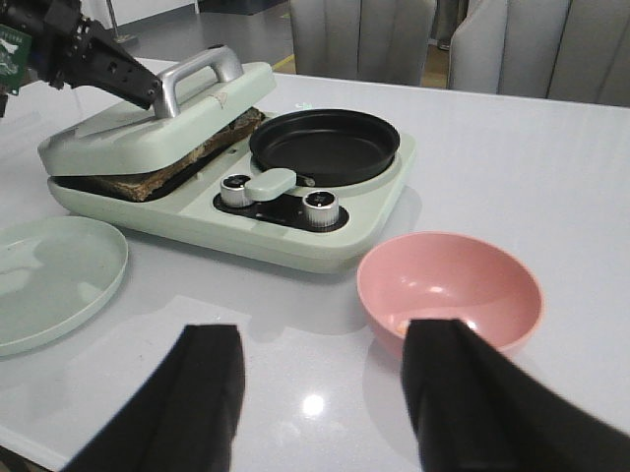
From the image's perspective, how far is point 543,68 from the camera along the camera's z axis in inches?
47.29

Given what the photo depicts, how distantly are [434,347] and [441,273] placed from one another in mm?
322

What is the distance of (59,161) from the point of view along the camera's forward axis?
47.7 centimetres

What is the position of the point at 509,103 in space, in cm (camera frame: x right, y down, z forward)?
(32.6, -20.0, 80.9)

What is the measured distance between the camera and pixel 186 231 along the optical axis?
17.94 inches

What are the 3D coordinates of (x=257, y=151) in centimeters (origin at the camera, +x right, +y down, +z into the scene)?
(-5.9, -7.9, 52.3)

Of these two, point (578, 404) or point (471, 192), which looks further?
point (471, 192)

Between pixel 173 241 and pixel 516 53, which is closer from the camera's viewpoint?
pixel 173 241

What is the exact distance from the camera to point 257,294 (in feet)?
1.443

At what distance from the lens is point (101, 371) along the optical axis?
37.4cm

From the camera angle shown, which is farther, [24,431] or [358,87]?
[358,87]

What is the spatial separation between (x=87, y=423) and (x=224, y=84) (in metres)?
0.347

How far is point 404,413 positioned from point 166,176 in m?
0.311

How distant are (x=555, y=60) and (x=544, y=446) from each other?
52.26 inches

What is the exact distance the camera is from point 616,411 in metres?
0.335

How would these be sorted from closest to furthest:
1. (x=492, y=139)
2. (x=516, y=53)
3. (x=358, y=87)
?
(x=492, y=139)
(x=358, y=87)
(x=516, y=53)

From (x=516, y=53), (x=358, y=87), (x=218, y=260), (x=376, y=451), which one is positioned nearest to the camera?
(x=376, y=451)

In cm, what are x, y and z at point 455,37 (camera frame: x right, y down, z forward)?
(34.4, -45.0, 117.5)

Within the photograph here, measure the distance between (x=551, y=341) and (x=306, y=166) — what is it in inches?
11.13

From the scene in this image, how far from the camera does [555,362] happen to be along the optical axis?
37.0cm

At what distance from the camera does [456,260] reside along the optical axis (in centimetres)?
40.6

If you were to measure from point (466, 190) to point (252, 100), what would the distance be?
27.3 cm

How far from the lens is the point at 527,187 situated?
58.4 cm
